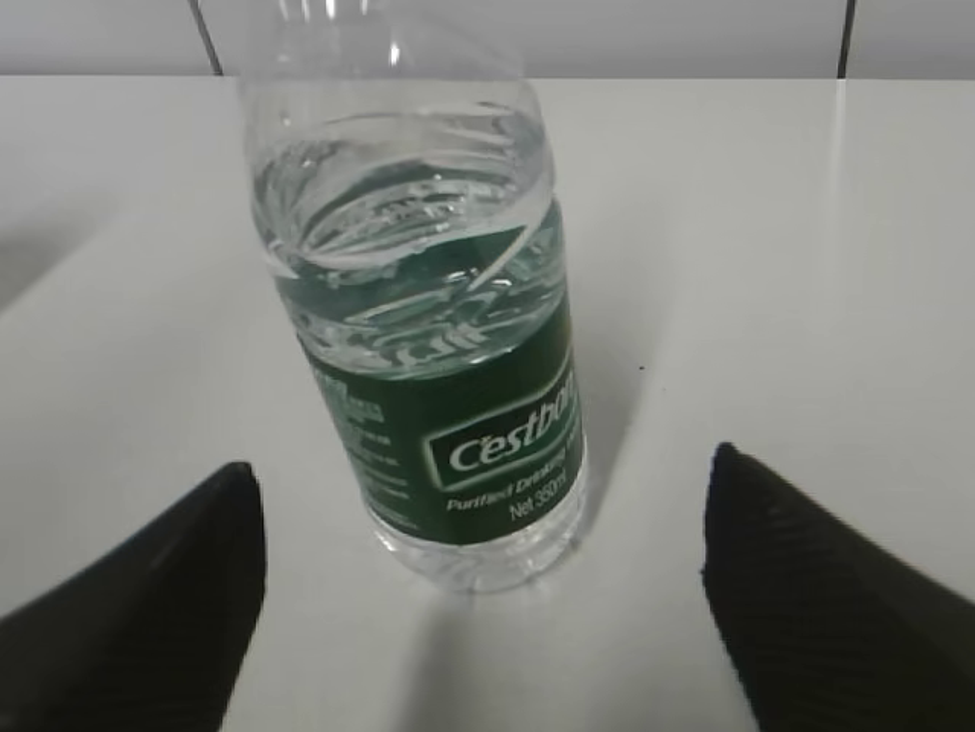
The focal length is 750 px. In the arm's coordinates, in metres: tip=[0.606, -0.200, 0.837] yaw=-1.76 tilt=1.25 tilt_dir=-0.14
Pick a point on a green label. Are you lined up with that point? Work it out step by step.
Green label: pixel (462, 458)
Going straight down, the gripper lands at: (522, 682)
Error right in the picture ≈ -0.007 m
Error up in the picture ≈ 0.024 m
Picture right, in the arm's axes = (cos(yaw), sin(yaw)) = (cos(-1.76), sin(-1.76)) = (-0.188, -0.982)
Picture up, in the arm's axes = (-sin(yaw), cos(yaw)) = (0.982, -0.188)
Move = error right × picture right + error up × picture up = -0.007 × (-0.188, -0.982) + 0.024 × (0.982, -0.188) = (0.025, 0.002) m
Target = tip + move = (0.606, -0.200) + (0.025, 0.002) = (0.631, -0.198) m
Length of the move = √(0.025² + 0.002²) = 0.025 m
Lined up (within 0.02 m)? 0.025 ≥ 0.02, so no
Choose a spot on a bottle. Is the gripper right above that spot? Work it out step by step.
Bottle: pixel (407, 217)
Going straight down, the gripper lands at: (522, 682)
Error right in the picture ≈ -0.010 m
Error up in the picture ≈ 0.041 m
Picture right, in the arm's axes = (cos(yaw), sin(yaw)) = (cos(-1.76), sin(-1.76)) = (-0.188, -0.982)
Picture up, in the arm's axes = (-sin(yaw), cos(yaw)) = (0.982, -0.188)
Move = error right × picture right + error up × picture up = -0.010 × (-0.188, -0.982) + 0.041 × (0.982, -0.188) = (0.042, 0.002) m
Target = tip + move = (0.606, -0.200) + (0.042, 0.002) = (0.648, -0.198) m
Length of the move = √(0.042² + 0.002²) = 0.042 m
Lined up (within 0.02 m)? 0.042 ≥ 0.02, so no
